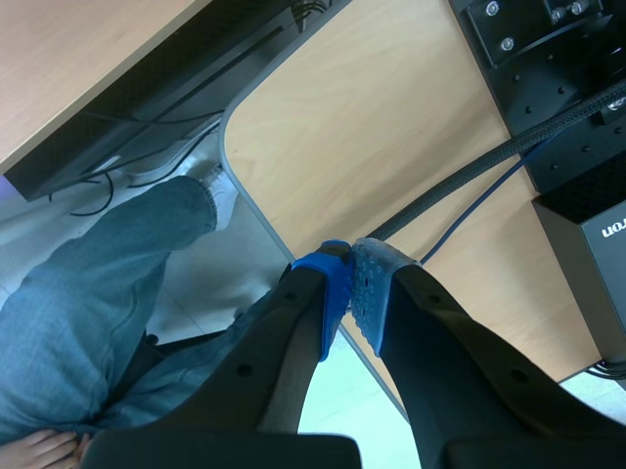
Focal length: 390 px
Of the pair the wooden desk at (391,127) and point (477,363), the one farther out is the wooden desk at (391,127).
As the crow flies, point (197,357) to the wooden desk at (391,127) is 67.1cm.
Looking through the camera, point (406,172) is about 36.7cm away.
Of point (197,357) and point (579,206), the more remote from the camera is point (197,357).
